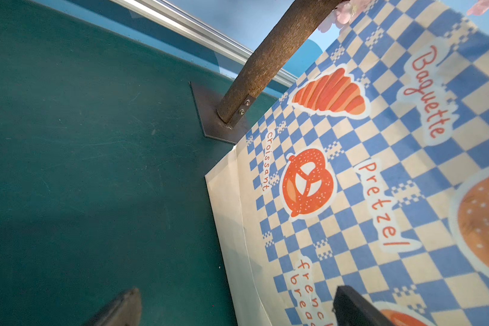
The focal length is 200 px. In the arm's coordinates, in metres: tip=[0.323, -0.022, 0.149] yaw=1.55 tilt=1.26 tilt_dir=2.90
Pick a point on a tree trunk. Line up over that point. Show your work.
Tree trunk: at (307, 12)
Spot straight below the gripper: (151, 321)
Offset right in the picture ≈ 0.064 m
Offset up in the picture ≈ 0.321 m
Picture right, in the arm's axes = (cos(yaw), sin(yaw)) = (cos(1.55), sin(1.55)) = (0.021, 1.000)
Picture up, in the arm's axes = (-sin(yaw), cos(yaw)) = (-1.000, 0.021)
Move = offset right × picture right + offset up × picture up = 0.064 × (0.021, 1.000) + 0.321 × (-1.000, 0.021) = (-0.320, 0.071) m
New position = tip + move = (0.323, -0.022) + (-0.320, 0.071) = (0.003, 0.049) m
Length of the move = √((-0.320)² + 0.071²) = 0.328 m
Lined up to begin with (within 0.02 m)? 0.328 ≥ 0.02, so no
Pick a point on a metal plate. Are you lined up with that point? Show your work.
Metal plate: at (215, 129)
Spot straight below the gripper: (151, 321)
Offset right in the picture ≈ 0.039 m
Offset up in the picture ≈ 0.279 m
Picture right, in the arm's axes = (cos(yaw), sin(yaw)) = (cos(1.55), sin(1.55)) = (0.021, 1.000)
Picture up, in the arm's axes = (-sin(yaw), cos(yaw)) = (-1.000, 0.021)
Move = offset right × picture right + offset up × picture up = 0.039 × (0.021, 1.000) + 0.279 × (-1.000, 0.021) = (-0.278, 0.045) m
New position = tip + move = (0.323, -0.022) + (-0.278, 0.045) = (0.045, 0.023) m
Length of the move = √((-0.278)² + 0.045²) = 0.282 m
Lined up (within 0.02 m)? 0.282 ≥ 0.02, so no
